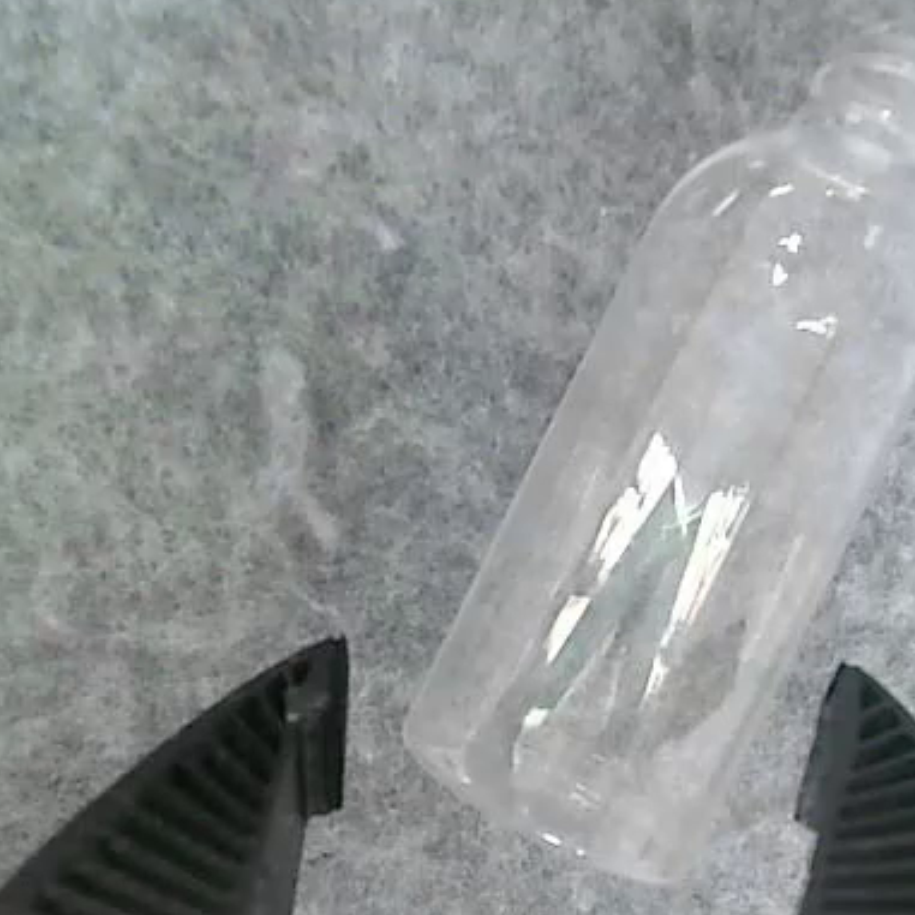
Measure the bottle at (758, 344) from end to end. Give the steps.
Physical span ≈ 13.9 cm
Edge pixels: (532, 832), (901, 39)
Span in pixels = √((901 - 532)² + (832 - 39)²) = 875 px
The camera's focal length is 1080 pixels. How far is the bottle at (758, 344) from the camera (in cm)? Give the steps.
Depth = focal length × physical span / span in pixels = 1080 × 13.9 / 875 = 17.2 cm
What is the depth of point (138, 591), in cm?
14.8
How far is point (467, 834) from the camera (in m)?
0.169
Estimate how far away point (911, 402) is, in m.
0.184
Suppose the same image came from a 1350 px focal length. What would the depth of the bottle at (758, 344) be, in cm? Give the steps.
Depth = focal length × physical span / span in pixels = 1350 × 13.9 / 875 = 21.4 cm
